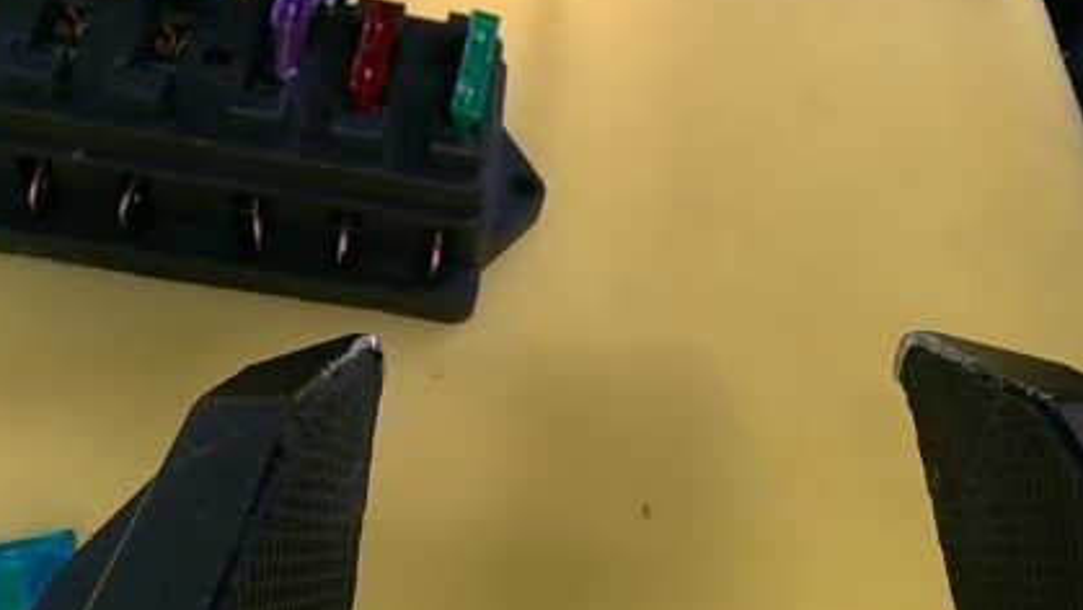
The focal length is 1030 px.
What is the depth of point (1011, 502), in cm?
7.9
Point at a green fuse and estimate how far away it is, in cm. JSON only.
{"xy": [474, 71], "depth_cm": 15.8}
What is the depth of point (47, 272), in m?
0.176
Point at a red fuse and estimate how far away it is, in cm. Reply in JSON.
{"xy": [376, 55], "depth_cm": 15.5}
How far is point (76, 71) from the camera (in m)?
0.154
